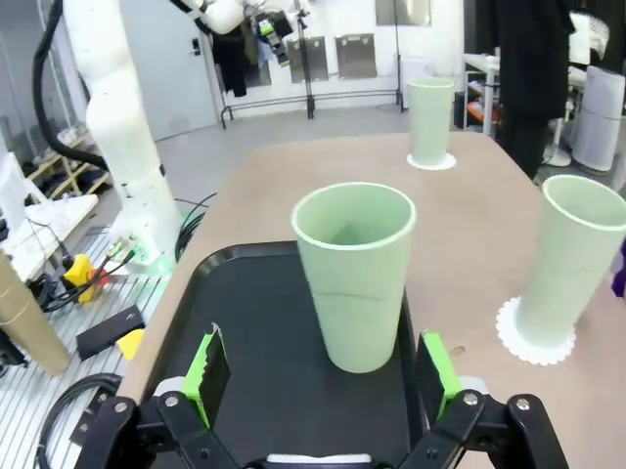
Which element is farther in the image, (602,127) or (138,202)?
(602,127)

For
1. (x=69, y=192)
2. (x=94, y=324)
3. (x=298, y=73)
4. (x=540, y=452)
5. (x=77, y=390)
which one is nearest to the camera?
(x=540, y=452)

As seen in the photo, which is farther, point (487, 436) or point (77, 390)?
point (77, 390)

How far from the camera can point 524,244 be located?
429mm

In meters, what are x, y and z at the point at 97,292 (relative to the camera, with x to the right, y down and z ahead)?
(-0.488, 0.108, 0.675)

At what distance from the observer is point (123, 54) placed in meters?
0.529

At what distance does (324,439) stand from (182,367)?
0.541ft

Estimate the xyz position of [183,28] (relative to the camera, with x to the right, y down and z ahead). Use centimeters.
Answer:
(-146.8, -234.1, 317.4)

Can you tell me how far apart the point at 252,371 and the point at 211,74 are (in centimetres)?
391.1

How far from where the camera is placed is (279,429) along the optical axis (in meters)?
0.272

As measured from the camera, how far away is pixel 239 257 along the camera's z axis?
18.44 inches

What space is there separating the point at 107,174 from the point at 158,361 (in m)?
3.374

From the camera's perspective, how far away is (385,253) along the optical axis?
218 mm

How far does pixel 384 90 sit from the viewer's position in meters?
3.584

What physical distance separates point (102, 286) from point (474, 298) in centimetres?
73.8

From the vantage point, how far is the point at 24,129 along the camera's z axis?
2250mm

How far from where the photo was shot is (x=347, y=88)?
3.586 metres

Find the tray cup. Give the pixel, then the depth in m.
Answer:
(354,276), 0.228 m
